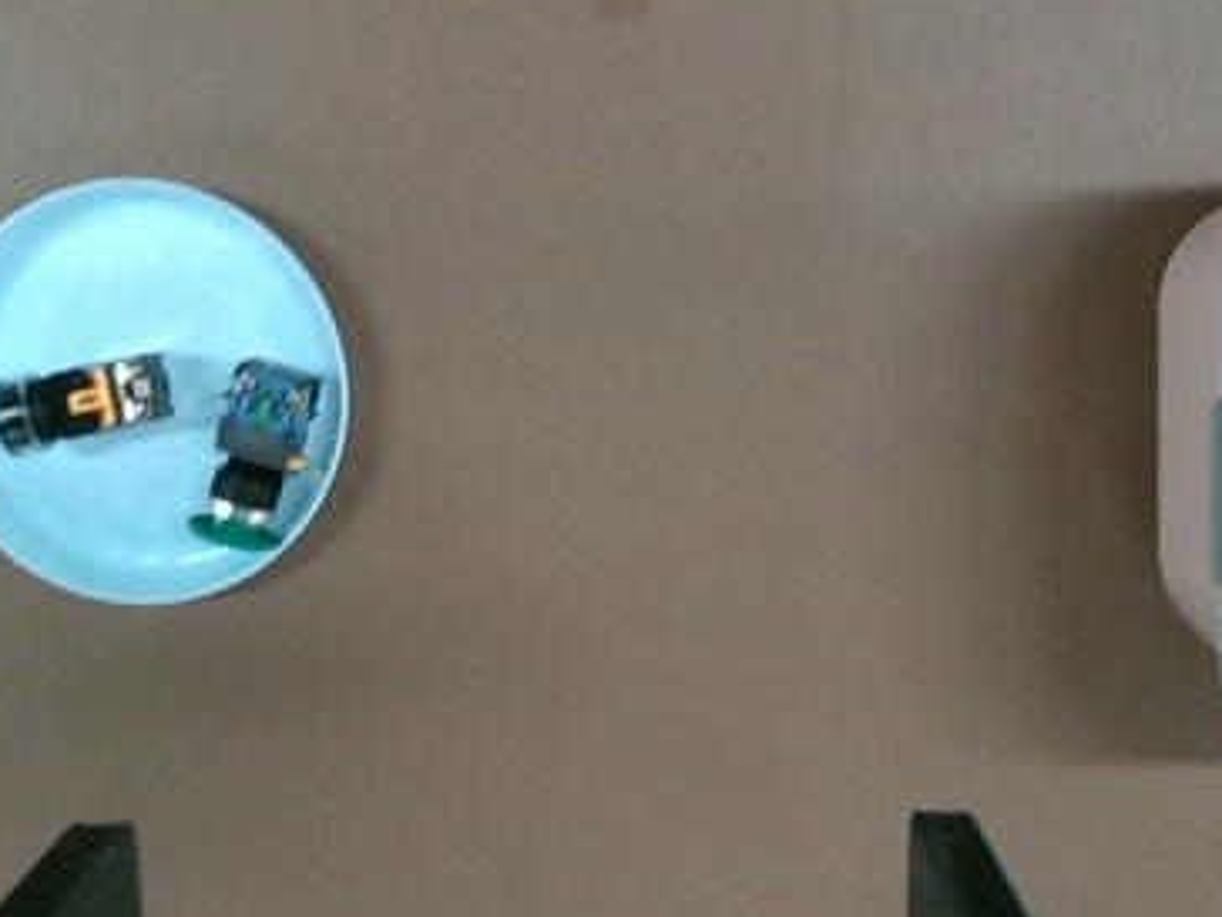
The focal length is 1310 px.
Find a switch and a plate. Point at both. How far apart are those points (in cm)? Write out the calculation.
Switch: at (85, 401), depth ≈ 55.5 cm
Plate: at (35, 287), depth ≈ 57.4 cm
Gap across the image ≈ 5.8 cm
Depth gap = 57.4 − 55.5 = 1.9 cm
Straight-line distance = √(gap across the image² + depth gap²) = √(5.8² + 1.9²) = 6.1 cm
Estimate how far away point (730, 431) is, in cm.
57.4
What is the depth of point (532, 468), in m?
0.578
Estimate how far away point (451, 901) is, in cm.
59.9
